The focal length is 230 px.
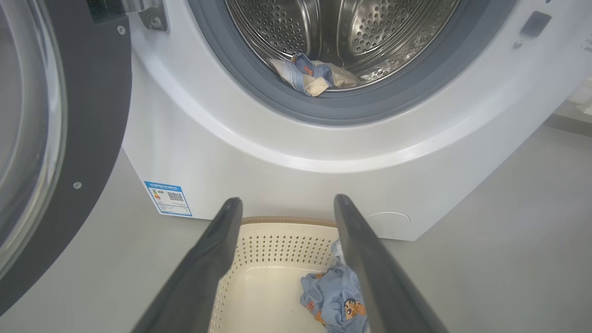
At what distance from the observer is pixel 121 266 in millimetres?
380

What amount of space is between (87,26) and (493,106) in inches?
15.09

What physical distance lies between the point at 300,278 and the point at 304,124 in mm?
263

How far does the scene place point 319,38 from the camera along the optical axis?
1.525 ft

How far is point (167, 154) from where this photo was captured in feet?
1.05

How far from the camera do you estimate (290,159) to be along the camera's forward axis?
1.072ft

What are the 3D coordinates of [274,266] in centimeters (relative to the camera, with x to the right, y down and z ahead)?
(-3.8, 17.3, 41.2)

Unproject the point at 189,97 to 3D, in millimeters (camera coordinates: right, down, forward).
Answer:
(-128, -84, 279)

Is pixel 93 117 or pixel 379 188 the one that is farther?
pixel 379 188

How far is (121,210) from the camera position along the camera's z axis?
0.43 meters

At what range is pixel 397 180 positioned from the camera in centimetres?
33.2

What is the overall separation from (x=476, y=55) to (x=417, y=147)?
11.8 centimetres

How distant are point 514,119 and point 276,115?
10.91 inches

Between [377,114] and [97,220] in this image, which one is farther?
[97,220]

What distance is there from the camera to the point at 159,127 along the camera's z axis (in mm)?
291

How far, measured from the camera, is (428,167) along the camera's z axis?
1.033 ft

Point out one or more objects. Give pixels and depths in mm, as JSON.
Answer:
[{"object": "washing machine door", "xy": [95, 113], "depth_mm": 177}]

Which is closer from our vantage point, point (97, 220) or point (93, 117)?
point (93, 117)
